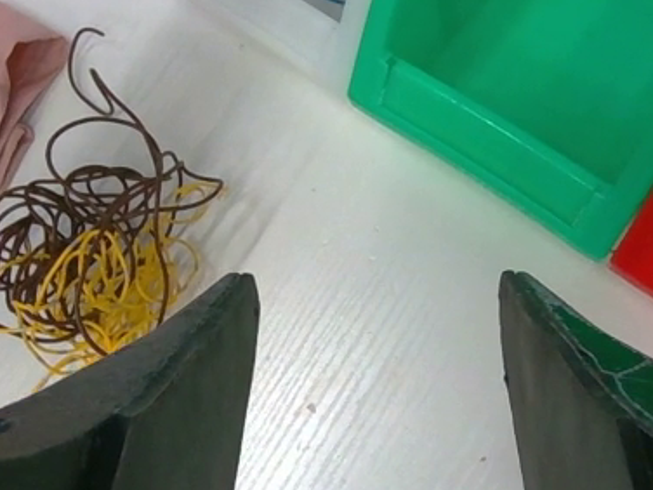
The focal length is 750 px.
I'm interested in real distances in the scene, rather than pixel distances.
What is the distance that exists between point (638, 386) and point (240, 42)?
305 millimetres

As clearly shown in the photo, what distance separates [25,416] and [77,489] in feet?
0.065

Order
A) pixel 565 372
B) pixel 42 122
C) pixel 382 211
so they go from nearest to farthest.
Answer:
1. pixel 565 372
2. pixel 382 211
3. pixel 42 122

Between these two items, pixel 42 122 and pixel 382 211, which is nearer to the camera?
pixel 382 211

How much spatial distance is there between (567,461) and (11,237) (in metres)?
0.281

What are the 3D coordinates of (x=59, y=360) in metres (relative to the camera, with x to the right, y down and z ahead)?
(-0.111, 0.048, 0.328)

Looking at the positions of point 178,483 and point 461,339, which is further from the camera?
point 461,339

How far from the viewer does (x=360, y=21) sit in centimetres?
28.2

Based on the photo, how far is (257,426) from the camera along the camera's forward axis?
307 millimetres

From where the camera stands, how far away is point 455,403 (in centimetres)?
29.1

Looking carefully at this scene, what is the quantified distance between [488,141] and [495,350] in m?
0.082

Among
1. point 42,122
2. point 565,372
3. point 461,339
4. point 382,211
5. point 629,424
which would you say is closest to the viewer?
point 629,424

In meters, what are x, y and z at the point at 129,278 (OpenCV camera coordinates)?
(-0.073, 0.012, 0.290)

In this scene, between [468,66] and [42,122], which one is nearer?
[468,66]

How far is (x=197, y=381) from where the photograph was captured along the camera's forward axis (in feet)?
0.341

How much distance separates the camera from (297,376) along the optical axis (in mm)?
309

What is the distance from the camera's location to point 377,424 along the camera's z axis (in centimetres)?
29.6

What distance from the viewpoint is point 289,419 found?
1.000 ft

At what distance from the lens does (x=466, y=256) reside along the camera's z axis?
0.305 metres

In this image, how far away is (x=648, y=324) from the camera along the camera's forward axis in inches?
11.04

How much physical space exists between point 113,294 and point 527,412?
0.666 feet

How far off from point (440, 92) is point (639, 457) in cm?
22.4

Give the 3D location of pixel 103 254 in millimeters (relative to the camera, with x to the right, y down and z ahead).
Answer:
(-82, 3, 286)
